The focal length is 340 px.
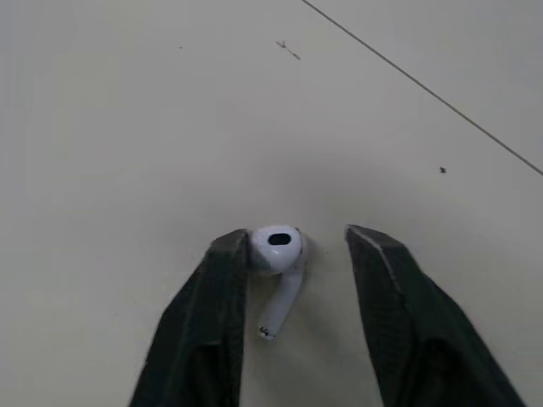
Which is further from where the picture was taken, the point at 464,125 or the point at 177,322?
the point at 464,125

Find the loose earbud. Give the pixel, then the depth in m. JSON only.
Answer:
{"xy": [277, 247], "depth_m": 0.095}

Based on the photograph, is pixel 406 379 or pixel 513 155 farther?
pixel 513 155

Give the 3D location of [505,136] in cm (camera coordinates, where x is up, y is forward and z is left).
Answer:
(2.8, 13.6, -9.7)

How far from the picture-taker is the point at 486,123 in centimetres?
13.7

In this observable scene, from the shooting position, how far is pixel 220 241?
8.9 centimetres

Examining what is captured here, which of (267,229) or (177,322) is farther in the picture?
(267,229)

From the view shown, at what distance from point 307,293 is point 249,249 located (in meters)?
0.023

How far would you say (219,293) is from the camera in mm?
67

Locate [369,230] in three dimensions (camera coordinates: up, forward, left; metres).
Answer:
(-0.008, 0.093, -0.027)

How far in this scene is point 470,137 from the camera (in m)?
0.134

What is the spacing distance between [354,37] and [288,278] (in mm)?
111

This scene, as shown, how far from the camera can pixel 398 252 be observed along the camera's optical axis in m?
0.075

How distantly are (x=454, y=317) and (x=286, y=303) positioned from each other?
0.047 meters

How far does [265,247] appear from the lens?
92 mm

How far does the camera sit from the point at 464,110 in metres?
0.138

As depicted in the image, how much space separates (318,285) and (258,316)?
0.068 feet

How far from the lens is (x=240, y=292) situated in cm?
7.7
